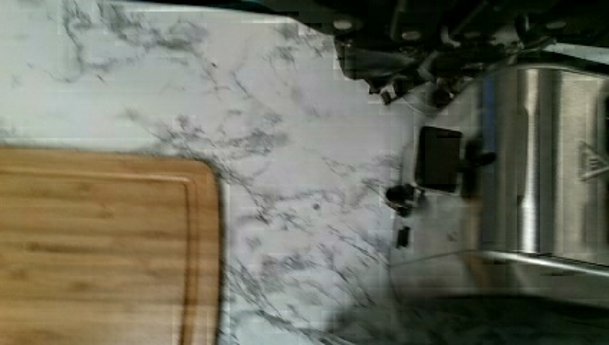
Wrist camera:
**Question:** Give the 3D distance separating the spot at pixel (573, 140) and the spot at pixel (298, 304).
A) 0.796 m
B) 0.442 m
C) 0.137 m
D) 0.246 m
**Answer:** D

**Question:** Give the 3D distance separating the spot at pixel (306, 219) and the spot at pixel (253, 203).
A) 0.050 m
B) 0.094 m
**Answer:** A

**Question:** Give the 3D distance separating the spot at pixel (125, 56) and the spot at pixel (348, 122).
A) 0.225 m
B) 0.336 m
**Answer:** A

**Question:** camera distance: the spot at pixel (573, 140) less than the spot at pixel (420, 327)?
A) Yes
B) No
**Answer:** A

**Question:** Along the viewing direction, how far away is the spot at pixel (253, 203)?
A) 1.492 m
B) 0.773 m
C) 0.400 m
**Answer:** C

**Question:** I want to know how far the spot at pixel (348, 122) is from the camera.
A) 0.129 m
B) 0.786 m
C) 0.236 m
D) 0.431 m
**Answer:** D

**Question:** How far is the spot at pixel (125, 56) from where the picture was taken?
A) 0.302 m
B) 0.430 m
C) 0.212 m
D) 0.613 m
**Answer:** B

